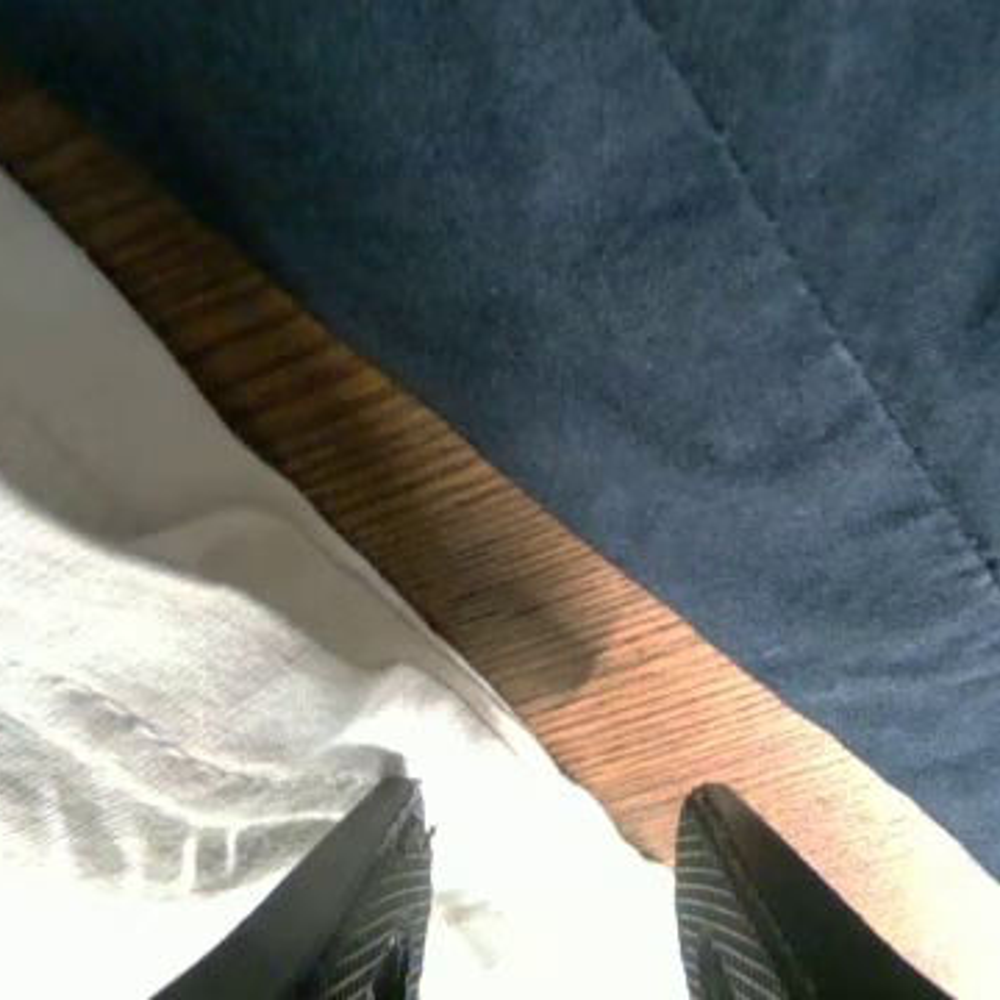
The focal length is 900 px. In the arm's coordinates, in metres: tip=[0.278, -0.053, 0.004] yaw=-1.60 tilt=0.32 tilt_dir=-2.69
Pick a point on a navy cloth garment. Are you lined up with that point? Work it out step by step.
Navy cloth garment: at (920, 301)
Where the gripper would land: (532, 721)
Error right in the image ~ 0.026 m
Error up in the image ~ 0.058 m
Image right, in the arm's axes = (cos(yaw), sin(yaw)) = (cos(-1.60), sin(-1.60)) = (-0.029, -1.000)
Image up, in the arm's axes = (-sin(yaw), cos(yaw)) = (1.000, -0.029)
Move = error right * image right + error up * image up = 0.026 * (-0.029, -1.000) + 0.058 * (1.000, -0.029) = (0.057, -0.028) m
Target = tip + move = (0.278, -0.053) + (0.057, -0.028) = (0.335, -0.081) m
Length of the move = sqrt(0.057**2 + (-0.028)**2) = 0.064 m
Lined up (within 0.02 m)? 0.064 >= 0.02, so no
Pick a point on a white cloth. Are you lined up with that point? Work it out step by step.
White cloth: at (54, 679)
Where the gripper would land: (532, 721)
Error right in the image ~ -0.046 m
Error up in the image ~ 0.022 m
Image right, in the arm's axes = (cos(yaw), sin(yaw)) = (cos(-1.60), sin(-1.60)) = (-0.029, -1.000)
Image up, in the arm's axes = (-sin(yaw), cos(yaw)) = (1.000, -0.029)
Move = error right * image right + error up * image up = -0.046 * (-0.029, -1.000) + 0.022 * (1.000, -0.029) = (0.023, 0.045) m
Target = tip + move = (0.278, -0.053) + (0.023, 0.045) = (0.301, -0.008) m
Length of the move = sqrt(0.023**2 + 0.045**2) = 0.051 m
Lined up (within 0.02 m)? 0.051 >= 0.02, so no
